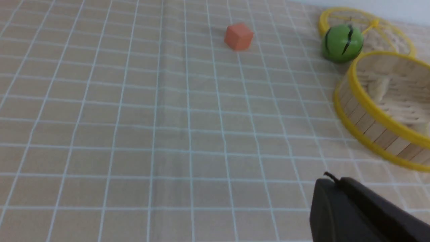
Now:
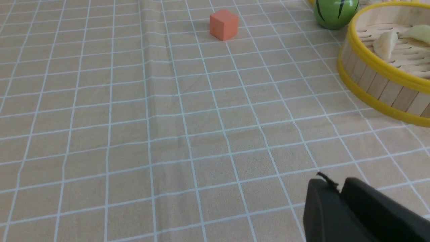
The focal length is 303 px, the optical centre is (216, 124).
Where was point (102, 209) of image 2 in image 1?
[105, 178]
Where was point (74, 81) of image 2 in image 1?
[92, 57]
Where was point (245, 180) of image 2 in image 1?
[235, 179]
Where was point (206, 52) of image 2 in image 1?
[218, 58]
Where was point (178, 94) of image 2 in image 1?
[186, 91]
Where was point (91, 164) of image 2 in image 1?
[99, 136]
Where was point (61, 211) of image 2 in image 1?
[67, 173]
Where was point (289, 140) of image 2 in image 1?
[279, 153]
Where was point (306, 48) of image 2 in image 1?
[308, 74]
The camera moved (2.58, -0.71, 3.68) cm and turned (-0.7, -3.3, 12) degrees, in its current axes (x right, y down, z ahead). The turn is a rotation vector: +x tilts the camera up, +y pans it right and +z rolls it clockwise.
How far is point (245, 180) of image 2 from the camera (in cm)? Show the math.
Same point in image 1: (235, 179)
Lens distortion: small
With the camera's turn undone = (235, 179) rotated by (0.7, 3.3, -12) degrees = (263, 169)
Shift in x = 263 - 245 = 18 px
Pixels from centre = 263 - 216 = 47 px
Depth = (focal length * move right - pixels from centre * move ahead) / shift = (303 * 2.58 - 47 * 3.68) / 18 = (781.74 - 172.96) / 18 = 608.78 / 18 = 33.8 cm
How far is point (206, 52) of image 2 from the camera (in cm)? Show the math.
Same point in image 1: (218, 58)
Lens distortion: small
With the camera's turn undone = (218, 58) rotated by (0.7, 3.3, -12) degrees = (221, 53)
Shift in x = 221 - 206 = 15 px
Pixels from centre = 221 - 216 = 5 px
Depth = (focal length * move right - pixels from centre * move ahead) / shift = (303 * 2.58 - 5 * 3.68) / 15 = (781.74 - 18.4) / 15 = 763.34 / 15 = 50.9 cm
